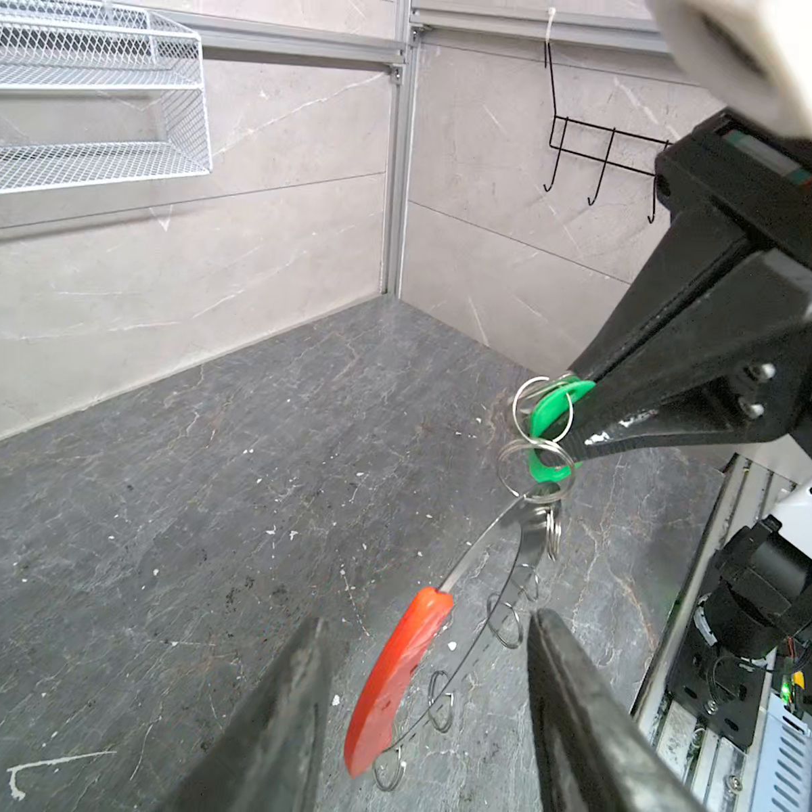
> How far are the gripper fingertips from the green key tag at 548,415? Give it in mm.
I'd put it at 69 mm.
